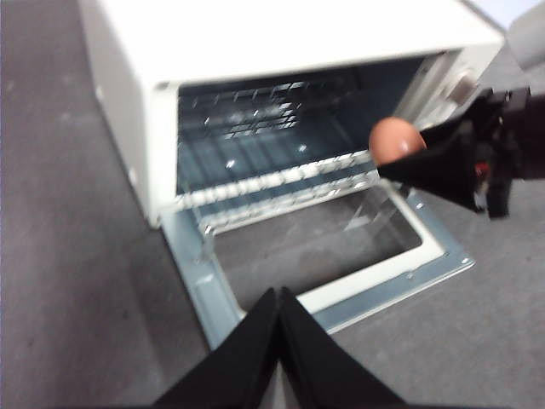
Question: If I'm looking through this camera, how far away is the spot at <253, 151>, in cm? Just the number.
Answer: 47.0

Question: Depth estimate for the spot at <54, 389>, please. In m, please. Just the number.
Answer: 0.299

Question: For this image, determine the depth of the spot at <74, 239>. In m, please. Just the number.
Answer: 0.376

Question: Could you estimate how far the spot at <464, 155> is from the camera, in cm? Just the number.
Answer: 31.0

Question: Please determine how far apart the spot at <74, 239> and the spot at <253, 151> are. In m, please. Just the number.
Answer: 0.215

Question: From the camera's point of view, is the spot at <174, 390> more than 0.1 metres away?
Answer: No.

